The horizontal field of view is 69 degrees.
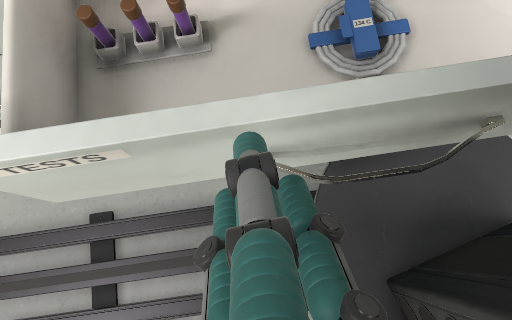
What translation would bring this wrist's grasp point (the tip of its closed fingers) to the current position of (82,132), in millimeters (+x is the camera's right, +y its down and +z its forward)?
(-108, -32, 52)

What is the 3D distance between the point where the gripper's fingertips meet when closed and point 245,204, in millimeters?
62

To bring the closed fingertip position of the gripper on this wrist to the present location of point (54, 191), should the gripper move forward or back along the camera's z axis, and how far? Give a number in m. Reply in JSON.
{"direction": "forward", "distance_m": 0.147}

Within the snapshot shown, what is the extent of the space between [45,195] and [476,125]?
14.84 inches

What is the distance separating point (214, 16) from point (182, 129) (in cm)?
21.1

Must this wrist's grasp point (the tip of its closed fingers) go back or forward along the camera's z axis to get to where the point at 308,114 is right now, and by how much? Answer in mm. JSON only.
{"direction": "forward", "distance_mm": 48}

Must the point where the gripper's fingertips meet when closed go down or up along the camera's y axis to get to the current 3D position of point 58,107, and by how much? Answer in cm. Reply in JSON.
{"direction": "up", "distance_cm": 6.3}

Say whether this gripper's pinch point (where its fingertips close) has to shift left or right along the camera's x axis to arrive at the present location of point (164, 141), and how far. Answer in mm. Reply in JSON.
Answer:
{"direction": "left", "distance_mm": 59}

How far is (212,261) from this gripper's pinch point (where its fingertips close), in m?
0.043

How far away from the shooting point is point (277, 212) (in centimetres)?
11.8

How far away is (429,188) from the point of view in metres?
0.669

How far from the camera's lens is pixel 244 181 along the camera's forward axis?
126mm

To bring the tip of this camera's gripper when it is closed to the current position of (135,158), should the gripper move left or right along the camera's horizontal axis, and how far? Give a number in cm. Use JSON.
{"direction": "left", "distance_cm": 8.6}

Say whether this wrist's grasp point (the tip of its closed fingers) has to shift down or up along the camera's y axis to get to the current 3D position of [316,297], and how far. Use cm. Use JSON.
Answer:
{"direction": "down", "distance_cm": 3.0}

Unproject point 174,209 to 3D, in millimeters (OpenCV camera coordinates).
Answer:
(-207, 126, 940)

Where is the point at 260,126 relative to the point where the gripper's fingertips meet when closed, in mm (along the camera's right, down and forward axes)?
(1, -36, 56)

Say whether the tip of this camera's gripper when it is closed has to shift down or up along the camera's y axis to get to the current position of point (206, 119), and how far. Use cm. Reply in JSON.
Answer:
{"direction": "up", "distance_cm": 3.9}

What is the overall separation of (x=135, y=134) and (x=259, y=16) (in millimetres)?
222

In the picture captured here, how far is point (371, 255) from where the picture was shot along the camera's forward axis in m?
0.648

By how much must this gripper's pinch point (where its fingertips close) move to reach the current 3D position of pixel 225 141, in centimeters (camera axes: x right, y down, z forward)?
(-2.2, -2.7, 7.6)
